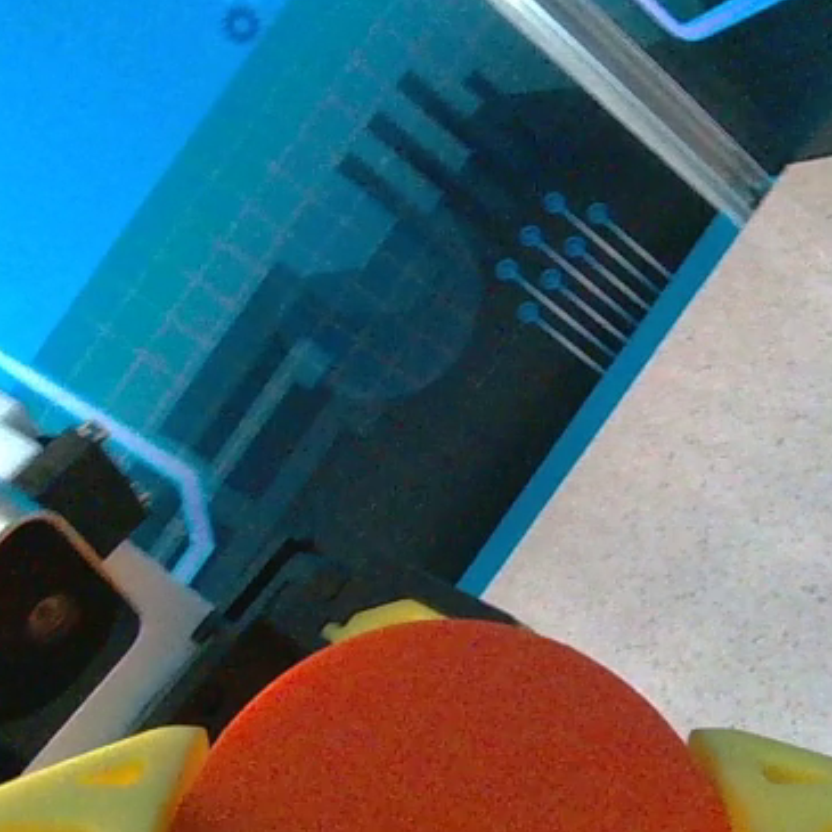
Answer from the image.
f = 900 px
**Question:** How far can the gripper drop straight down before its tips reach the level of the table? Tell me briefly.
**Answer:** I'd estimate 28.0 cm.

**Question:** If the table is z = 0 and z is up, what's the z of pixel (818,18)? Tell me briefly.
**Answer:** Its height is 11.4 cm.

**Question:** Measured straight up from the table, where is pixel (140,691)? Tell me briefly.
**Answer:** It's 29.3 cm up.

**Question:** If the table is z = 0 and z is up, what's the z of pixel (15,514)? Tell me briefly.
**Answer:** It's 33.2 cm up.

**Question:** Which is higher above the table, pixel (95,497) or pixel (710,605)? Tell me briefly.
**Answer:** Pixel (95,497) is higher.

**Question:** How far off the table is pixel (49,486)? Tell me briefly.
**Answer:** Its height is 33.1 cm.

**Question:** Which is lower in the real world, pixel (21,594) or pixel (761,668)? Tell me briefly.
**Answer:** Pixel (761,668) is lower.

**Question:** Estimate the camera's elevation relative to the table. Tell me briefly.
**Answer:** The camera is at 32.8 cm.

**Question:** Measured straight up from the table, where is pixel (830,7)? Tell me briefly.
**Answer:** It's 11.8 cm up.

